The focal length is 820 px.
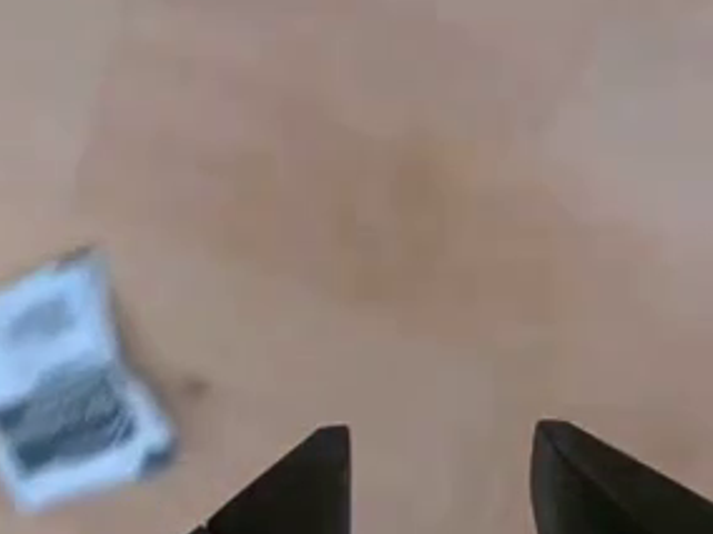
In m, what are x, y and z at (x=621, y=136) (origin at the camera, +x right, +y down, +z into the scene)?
(0.061, -0.030, 0.189)

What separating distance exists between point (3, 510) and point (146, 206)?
89 mm

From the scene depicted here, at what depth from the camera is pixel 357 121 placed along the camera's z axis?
189 mm

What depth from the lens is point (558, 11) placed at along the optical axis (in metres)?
0.18

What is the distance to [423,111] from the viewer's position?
0.617ft

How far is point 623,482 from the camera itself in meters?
0.08

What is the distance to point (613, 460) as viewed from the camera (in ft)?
0.30

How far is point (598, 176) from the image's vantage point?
19.0cm

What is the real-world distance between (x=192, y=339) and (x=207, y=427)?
0.076ft

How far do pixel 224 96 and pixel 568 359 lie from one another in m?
0.10

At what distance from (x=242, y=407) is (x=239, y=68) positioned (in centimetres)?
8.1

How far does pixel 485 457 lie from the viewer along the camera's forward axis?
20.3 centimetres

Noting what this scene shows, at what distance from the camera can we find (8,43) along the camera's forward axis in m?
0.19

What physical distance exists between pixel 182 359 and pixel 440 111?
86 mm

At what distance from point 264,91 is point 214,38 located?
0.02 metres

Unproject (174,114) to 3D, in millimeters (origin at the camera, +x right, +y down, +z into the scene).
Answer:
(-42, -35, 188)

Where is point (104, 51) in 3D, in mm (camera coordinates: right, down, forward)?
(-57, -48, 186)

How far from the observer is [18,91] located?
7.41 inches
